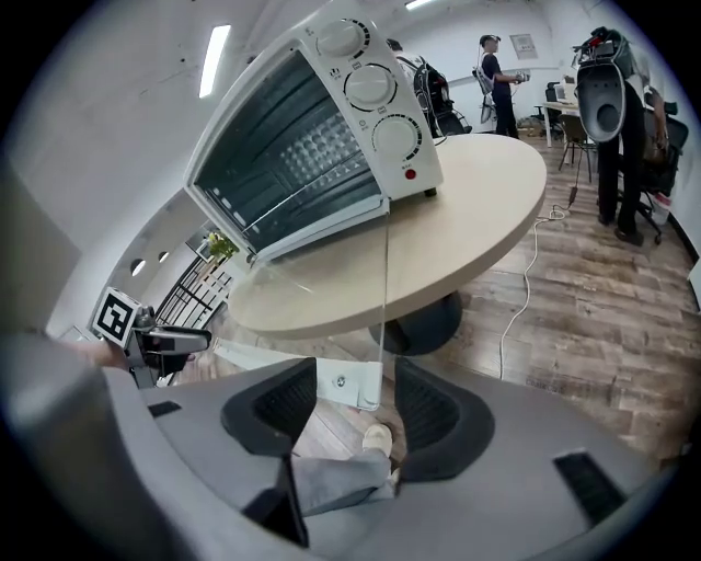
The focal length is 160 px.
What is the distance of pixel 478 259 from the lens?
0.11m

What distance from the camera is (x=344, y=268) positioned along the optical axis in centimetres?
18.9

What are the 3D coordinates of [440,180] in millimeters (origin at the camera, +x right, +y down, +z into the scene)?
(103, -117, 168)

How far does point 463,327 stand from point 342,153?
0.90 meters

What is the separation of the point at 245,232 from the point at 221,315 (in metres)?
3.12

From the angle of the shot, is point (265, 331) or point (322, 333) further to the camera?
point (265, 331)

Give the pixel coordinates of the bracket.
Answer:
[351,382]

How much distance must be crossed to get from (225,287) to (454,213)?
3815 millimetres

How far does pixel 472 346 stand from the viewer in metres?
0.66

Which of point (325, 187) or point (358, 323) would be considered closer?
point (358, 323)

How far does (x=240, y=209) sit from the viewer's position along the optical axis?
1.075 feet

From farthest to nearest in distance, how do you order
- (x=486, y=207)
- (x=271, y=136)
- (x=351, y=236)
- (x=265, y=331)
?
1. (x=271, y=136)
2. (x=351, y=236)
3. (x=265, y=331)
4. (x=486, y=207)

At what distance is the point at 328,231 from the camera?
9.87 inches

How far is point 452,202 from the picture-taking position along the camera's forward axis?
0.580 feet

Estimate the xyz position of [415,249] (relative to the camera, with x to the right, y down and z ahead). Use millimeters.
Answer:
(59, -28, 153)

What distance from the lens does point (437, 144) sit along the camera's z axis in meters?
0.43

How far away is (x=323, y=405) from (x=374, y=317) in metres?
0.95

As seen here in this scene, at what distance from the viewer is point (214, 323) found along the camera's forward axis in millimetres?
2444
